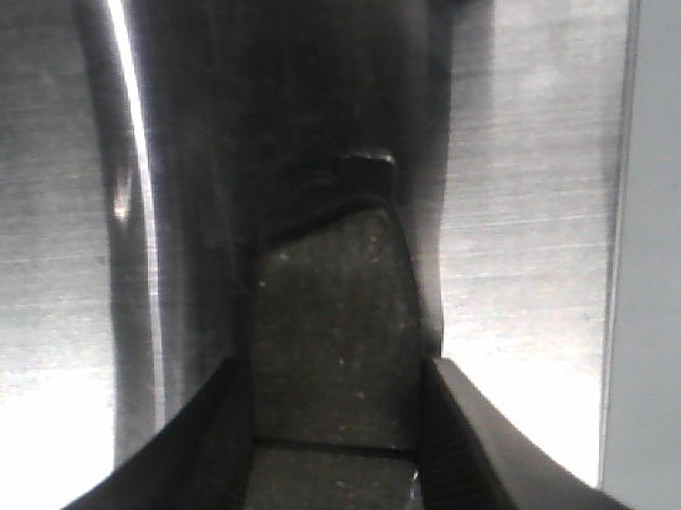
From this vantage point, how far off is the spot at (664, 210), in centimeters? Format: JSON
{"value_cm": 13.0}
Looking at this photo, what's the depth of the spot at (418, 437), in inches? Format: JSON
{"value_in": 4.6}
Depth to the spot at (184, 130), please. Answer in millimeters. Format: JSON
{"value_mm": 112}
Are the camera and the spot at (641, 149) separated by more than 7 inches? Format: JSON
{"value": false}
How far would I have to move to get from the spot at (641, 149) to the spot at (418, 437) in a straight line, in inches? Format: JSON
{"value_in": 2.9}
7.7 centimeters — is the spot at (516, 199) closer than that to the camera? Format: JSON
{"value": false}
